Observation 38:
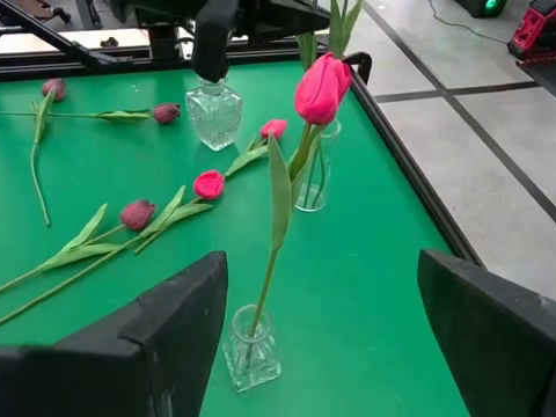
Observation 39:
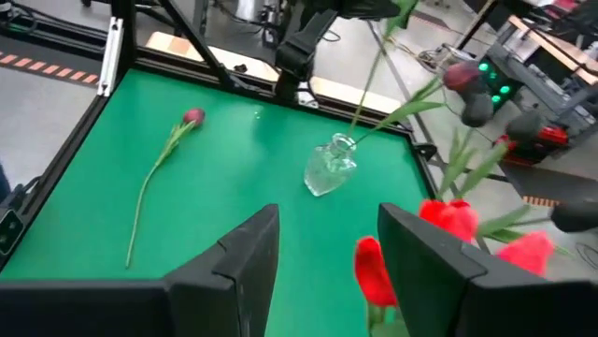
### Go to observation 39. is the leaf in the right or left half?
Right

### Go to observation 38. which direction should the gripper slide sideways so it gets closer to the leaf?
Left

